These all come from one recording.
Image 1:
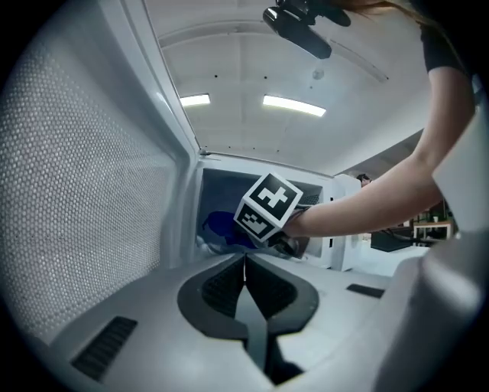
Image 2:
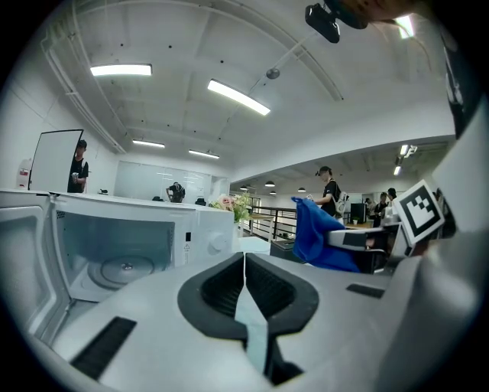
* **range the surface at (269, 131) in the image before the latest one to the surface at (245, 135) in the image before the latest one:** 0.93 m
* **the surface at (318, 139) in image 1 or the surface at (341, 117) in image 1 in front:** The surface at (341, 117) in image 1
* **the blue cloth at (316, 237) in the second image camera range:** 0.17 m
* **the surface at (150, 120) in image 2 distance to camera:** 3.16 m
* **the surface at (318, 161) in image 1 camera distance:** 4.02 m
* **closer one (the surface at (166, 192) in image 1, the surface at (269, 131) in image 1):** The surface at (166, 192) in image 1
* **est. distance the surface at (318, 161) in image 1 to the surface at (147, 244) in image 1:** 5.17 m
